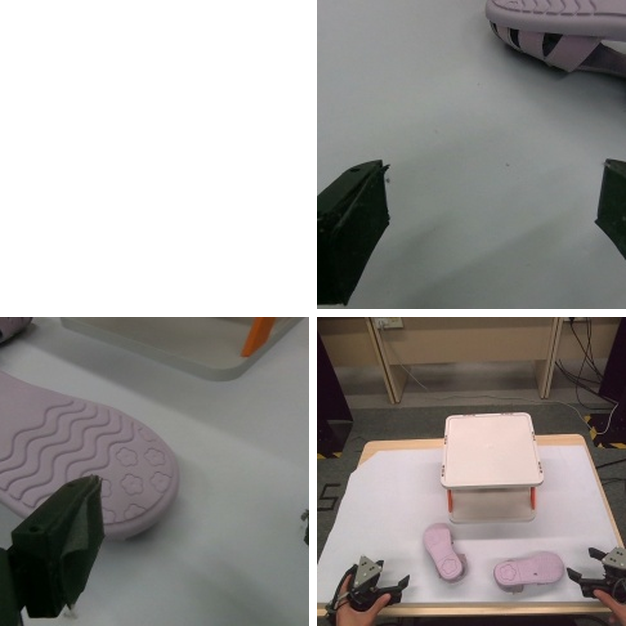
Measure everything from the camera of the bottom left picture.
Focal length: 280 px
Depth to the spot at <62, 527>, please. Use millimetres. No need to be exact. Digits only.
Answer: 70
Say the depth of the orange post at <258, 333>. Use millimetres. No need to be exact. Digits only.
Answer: 231
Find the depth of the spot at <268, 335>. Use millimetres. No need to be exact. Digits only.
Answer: 247
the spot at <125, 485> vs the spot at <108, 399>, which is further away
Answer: spot at <108, 399>
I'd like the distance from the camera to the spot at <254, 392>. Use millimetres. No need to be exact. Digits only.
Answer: 227
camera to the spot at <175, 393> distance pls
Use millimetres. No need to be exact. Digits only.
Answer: 235
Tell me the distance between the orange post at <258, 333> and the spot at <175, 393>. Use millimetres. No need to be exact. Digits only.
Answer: 88
